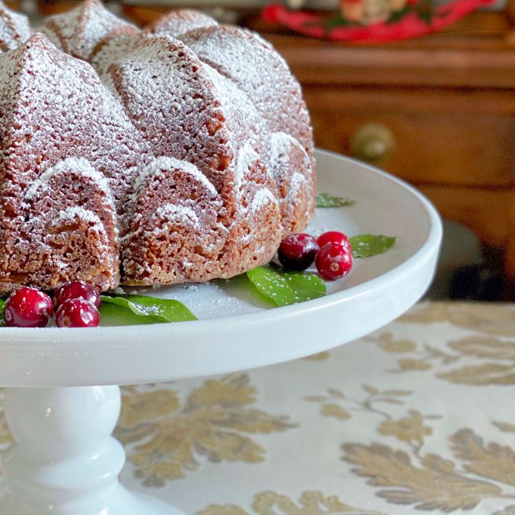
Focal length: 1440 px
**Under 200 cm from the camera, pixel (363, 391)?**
yes

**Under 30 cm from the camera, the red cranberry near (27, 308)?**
no

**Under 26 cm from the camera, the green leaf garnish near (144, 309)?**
no

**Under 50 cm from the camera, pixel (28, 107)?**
no

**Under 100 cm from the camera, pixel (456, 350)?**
yes

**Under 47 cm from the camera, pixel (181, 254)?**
no

